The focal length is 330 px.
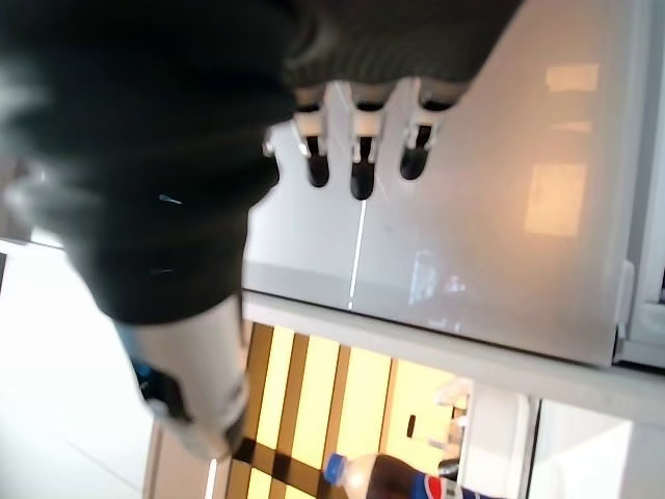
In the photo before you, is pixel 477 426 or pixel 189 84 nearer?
pixel 189 84

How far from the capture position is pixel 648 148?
28.5 cm

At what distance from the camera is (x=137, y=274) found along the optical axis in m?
0.06

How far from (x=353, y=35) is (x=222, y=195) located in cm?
4.2

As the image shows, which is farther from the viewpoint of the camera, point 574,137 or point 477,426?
point 477,426

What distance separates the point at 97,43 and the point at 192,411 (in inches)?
3.32

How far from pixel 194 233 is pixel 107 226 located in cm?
1.4

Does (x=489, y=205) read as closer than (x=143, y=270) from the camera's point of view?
No

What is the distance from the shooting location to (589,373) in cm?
24.9

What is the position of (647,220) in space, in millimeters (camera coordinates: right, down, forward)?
(299, -41, 297)

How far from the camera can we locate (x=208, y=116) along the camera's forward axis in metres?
0.05

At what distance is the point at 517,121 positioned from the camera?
0.30 m

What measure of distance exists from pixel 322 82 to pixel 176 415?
9.6 cm

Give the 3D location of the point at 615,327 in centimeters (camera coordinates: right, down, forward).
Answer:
(23.9, 5.0, 26.4)

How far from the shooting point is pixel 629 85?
0.28m

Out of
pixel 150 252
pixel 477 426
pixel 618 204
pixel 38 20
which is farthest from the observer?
pixel 477 426

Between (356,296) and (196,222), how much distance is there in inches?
11.74

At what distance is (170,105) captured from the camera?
0.05 m

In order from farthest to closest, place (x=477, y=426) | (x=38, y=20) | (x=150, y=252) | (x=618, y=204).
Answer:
(x=477, y=426), (x=618, y=204), (x=150, y=252), (x=38, y=20)

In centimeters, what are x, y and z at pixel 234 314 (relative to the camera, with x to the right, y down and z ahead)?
(-2.1, 1.2, 8.2)

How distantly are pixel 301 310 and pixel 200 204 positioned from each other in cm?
27.6

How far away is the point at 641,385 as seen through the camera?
0.788ft

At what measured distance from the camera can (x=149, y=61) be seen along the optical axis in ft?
0.15
